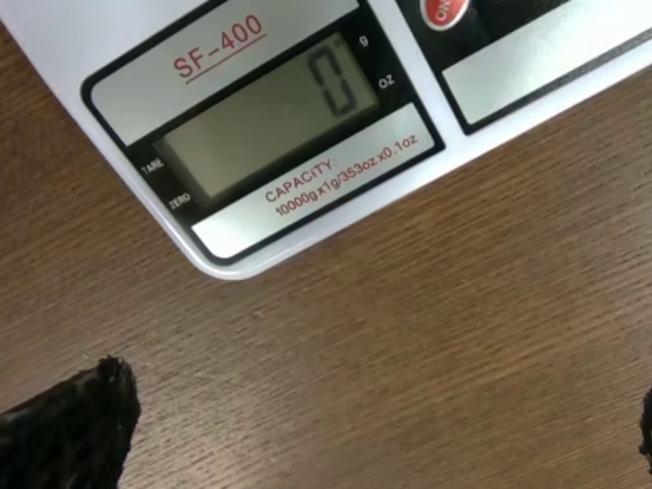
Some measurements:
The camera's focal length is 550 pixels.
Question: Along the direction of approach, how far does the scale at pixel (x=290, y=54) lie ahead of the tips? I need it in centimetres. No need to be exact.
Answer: 6

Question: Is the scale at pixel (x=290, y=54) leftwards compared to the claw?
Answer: Yes.

